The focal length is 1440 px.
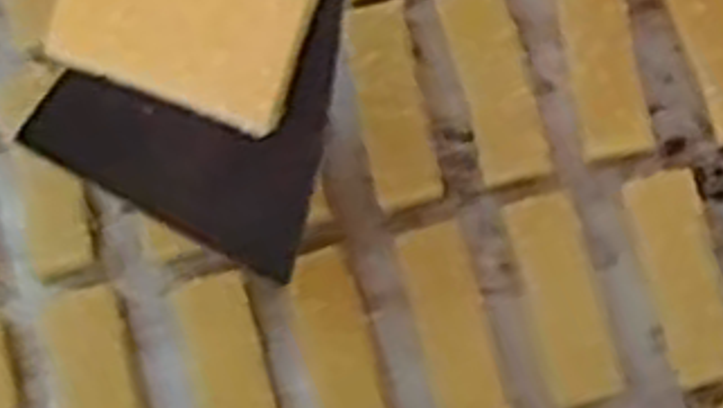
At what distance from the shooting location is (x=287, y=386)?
483 millimetres

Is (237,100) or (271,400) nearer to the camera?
(237,100)

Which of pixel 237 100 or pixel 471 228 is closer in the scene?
pixel 237 100

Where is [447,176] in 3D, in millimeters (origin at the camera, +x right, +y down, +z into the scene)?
(30, -9, 502)

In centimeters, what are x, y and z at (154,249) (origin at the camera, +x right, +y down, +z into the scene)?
(-7.1, 1.5, 50.0)

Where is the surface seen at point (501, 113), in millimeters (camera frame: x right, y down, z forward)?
(48, -31, 488)

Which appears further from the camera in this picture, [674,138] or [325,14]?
[674,138]

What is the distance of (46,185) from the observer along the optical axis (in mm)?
504

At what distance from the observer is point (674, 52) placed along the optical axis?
0.506 meters

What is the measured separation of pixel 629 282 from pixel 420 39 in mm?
113

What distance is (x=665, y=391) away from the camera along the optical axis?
47.5 centimetres

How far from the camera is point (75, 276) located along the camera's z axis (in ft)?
1.649

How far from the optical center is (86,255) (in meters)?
0.501

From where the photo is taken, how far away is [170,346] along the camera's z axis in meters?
0.494

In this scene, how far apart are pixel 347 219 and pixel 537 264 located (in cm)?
6.7

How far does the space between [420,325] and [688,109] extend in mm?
122

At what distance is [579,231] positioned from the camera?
48.6cm

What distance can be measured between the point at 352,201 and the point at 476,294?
0.181 ft

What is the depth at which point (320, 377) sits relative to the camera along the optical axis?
0.484 meters

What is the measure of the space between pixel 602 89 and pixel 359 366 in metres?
0.127

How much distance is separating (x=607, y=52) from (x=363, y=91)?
0.283ft
